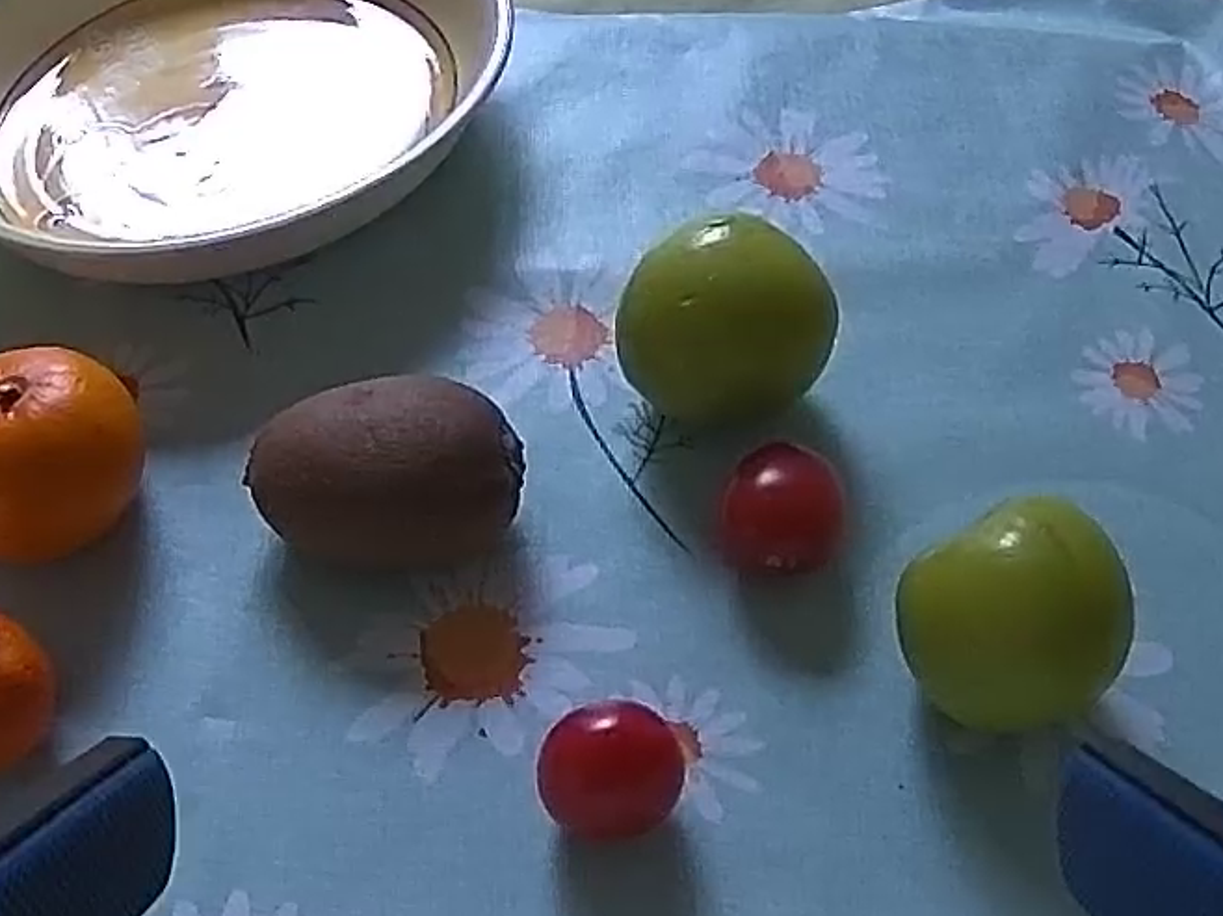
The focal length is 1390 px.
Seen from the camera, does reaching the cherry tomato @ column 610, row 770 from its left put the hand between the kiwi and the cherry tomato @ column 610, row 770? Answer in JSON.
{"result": "yes"}
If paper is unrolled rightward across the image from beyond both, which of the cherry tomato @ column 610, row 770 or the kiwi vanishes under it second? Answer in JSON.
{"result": "the cherry tomato"}
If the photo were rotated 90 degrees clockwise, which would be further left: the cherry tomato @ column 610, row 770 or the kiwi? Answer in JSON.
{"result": "the cherry tomato"}
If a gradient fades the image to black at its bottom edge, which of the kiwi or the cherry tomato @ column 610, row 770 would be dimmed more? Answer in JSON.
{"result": "the cherry tomato"}
